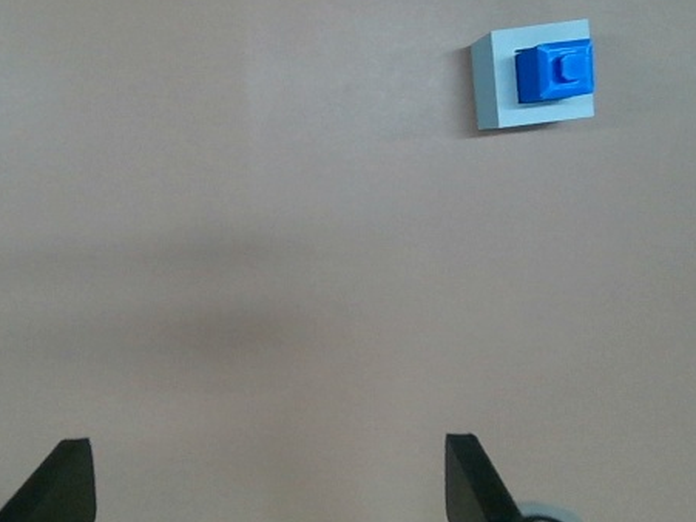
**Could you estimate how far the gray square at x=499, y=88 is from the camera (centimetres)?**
56.5 cm

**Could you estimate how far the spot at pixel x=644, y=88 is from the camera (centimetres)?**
64.5 cm

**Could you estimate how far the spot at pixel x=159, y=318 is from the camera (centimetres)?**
66.6 cm

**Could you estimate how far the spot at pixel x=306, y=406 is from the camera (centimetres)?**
69.2 cm

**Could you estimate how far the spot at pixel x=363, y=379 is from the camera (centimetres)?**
68.9 cm

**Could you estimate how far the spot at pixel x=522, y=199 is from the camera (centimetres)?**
66.1 cm

